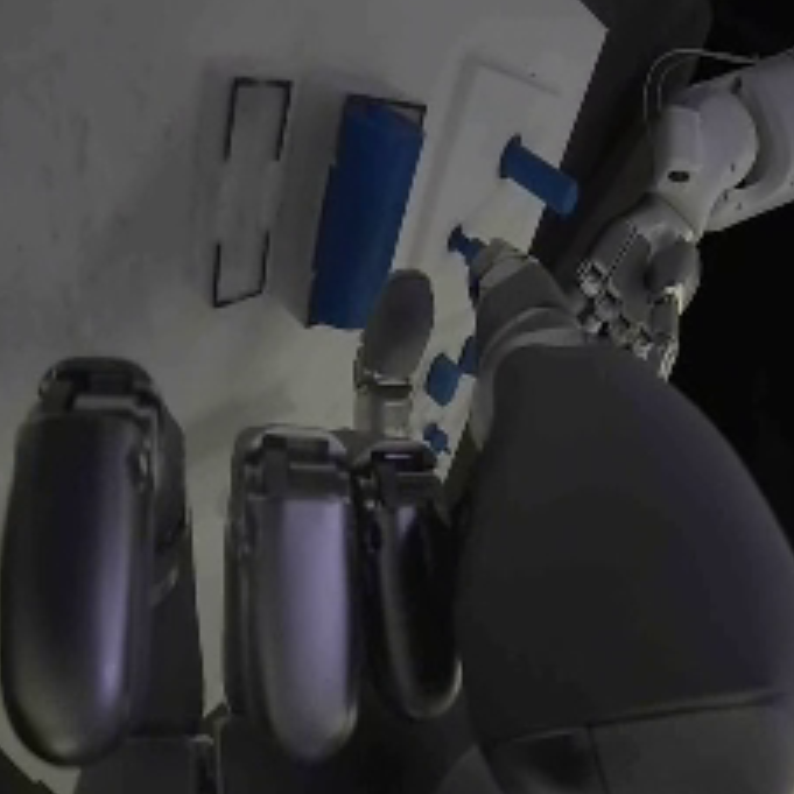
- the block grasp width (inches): 1
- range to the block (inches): 6
